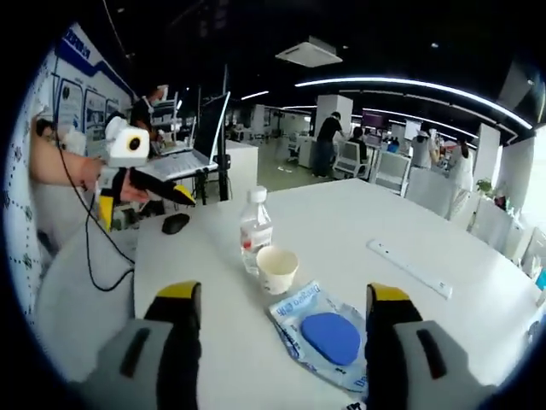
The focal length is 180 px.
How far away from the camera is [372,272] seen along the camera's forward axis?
36.3 cm

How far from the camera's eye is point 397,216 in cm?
63.3

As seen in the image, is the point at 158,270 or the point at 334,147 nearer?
the point at 158,270

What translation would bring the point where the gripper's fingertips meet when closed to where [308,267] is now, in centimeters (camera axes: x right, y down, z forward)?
(4.9, 7.7, 24.9)

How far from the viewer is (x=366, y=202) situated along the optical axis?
29.49 inches

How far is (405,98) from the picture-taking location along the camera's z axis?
364.8 cm

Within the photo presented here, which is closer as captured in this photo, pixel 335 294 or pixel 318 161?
pixel 335 294

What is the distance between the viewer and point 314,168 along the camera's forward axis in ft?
12.280

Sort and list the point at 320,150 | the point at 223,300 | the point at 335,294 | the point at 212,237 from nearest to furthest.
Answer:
the point at 223,300, the point at 335,294, the point at 212,237, the point at 320,150

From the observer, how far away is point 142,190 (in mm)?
250

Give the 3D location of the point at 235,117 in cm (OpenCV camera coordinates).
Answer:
(-140.0, -280.4, 495.5)

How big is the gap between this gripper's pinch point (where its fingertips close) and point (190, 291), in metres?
0.076

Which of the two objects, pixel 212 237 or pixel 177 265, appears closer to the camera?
pixel 177 265

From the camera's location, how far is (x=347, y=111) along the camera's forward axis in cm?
503.6

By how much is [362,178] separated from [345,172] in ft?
1.215

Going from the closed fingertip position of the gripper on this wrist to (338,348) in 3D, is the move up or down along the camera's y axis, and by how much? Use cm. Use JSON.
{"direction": "down", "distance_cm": 15.5}

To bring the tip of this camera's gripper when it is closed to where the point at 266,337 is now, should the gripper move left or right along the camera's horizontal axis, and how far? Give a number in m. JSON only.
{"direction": "left", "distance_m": 0.034}

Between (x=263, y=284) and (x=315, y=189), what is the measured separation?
62.9cm

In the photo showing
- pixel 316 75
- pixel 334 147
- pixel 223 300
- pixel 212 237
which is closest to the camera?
pixel 223 300

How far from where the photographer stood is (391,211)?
26.56 inches

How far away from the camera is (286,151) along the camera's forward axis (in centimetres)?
482.4

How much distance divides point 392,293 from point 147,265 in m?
0.453

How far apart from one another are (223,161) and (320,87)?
5.907 m

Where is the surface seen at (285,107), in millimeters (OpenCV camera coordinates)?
(145, -3287, 5222)

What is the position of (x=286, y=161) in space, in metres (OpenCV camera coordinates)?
(0.142, -1.256, 4.722)

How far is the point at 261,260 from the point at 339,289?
17.4 centimetres

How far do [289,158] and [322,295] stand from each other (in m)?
4.696
